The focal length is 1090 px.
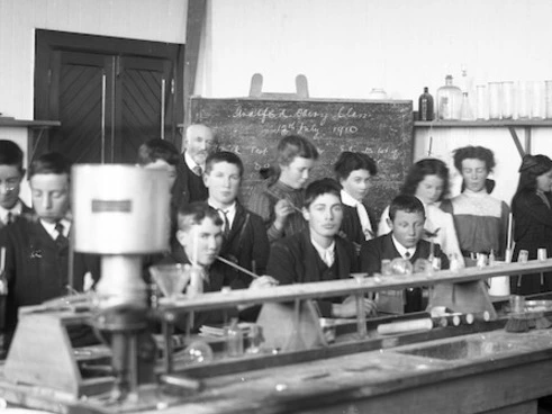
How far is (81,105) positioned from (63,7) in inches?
29.1

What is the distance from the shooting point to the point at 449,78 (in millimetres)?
8038

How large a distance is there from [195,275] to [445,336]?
1.28 meters

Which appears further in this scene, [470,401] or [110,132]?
[110,132]

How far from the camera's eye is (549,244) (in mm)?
7158

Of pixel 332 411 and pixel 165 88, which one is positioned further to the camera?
pixel 165 88

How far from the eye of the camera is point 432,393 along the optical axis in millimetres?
3821

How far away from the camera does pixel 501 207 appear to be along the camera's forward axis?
280 inches

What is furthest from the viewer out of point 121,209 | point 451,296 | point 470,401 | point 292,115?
point 292,115

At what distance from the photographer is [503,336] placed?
15.1 feet

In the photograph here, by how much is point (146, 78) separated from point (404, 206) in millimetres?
4159

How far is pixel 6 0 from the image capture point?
7760 mm

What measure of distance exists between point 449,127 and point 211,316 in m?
4.07

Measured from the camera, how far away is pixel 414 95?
8392 mm

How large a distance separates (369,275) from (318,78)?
4.47 m

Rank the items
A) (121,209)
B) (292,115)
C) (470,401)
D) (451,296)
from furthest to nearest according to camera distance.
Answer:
(292,115) > (451,296) > (470,401) > (121,209)

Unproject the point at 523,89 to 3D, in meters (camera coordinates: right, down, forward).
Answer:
(1.75, -0.83, 7.66)

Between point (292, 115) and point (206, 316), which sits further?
point (292, 115)

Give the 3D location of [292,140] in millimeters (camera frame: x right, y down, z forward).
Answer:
(100, -397, 6472)

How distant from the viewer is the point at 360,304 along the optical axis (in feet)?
13.9

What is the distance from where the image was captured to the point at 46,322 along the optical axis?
3330mm

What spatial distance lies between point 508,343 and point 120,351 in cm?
183

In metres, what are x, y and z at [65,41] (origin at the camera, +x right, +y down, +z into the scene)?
(-1.56, -1.23, 8.14)
